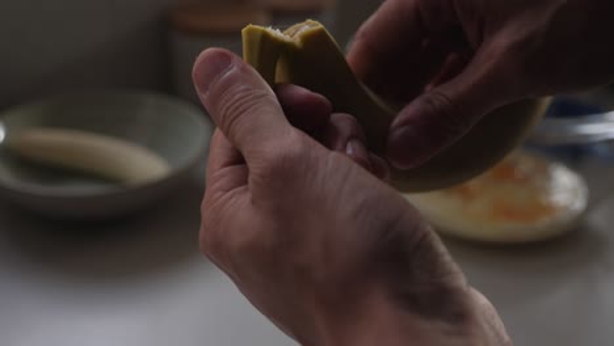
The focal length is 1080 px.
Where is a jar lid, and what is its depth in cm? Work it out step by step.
Pixel: (215, 17)
Opposite edges: (169, 19), (269, 16)
Apparent span = √((269 - 169)² + (19 - 16)²) = 100 px
Physical span ≈ 9.0 cm
Depth = focal length · physical span / apparent span = 1080 · 9.0 / 100 = 97.2 cm
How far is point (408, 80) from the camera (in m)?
0.738
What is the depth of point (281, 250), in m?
0.543
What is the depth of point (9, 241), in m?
0.843
